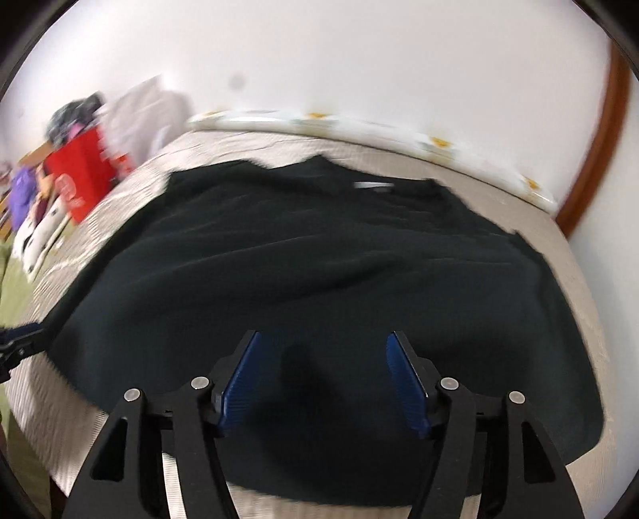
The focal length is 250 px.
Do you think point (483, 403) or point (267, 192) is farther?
point (267, 192)

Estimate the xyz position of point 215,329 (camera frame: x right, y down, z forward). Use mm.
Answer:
(-70, 40, 150)

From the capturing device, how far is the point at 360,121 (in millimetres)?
415

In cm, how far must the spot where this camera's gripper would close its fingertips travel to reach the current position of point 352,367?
3.2

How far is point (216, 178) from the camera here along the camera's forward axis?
0.878 ft

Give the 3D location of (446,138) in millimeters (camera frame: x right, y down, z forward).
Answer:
(262, -272, 410)

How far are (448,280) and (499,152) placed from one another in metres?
0.441

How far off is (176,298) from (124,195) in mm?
307

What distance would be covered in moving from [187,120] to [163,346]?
584mm

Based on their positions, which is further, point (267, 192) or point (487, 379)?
point (267, 192)

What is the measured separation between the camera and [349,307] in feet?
0.558

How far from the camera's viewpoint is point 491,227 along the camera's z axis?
25.6 cm

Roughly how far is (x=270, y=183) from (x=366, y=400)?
0.245 metres

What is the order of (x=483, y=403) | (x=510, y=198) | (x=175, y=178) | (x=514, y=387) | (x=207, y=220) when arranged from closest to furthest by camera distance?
(x=483, y=403)
(x=514, y=387)
(x=207, y=220)
(x=175, y=178)
(x=510, y=198)

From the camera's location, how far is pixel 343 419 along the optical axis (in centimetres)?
12.2

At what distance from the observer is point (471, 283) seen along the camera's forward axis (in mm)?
186

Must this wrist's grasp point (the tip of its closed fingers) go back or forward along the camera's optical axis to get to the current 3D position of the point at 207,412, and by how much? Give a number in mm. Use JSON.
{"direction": "back", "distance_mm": 67}

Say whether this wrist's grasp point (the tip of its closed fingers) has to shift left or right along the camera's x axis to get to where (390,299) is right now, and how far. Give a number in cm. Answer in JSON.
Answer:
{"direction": "right", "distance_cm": 5.1}

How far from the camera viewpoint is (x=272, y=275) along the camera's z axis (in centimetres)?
17.4

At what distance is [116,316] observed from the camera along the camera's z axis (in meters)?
0.136

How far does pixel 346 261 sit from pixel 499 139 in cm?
49.4

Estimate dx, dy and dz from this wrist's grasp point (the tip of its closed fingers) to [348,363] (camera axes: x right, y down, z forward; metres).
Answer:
(0.016, 0.022, 0.014)

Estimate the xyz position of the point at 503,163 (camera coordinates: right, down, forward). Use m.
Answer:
(0.410, -0.239, 0.400)

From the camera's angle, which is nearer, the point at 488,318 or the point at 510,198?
the point at 488,318

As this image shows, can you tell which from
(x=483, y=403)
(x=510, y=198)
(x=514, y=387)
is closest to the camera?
(x=483, y=403)

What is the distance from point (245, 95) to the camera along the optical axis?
424 mm

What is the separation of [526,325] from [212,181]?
372mm
